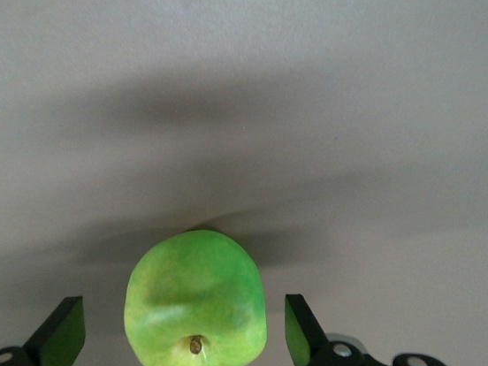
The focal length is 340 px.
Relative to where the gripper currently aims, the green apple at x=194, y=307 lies 0.5 cm right and 0.2 cm down.
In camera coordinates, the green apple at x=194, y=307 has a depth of 16.3 cm.
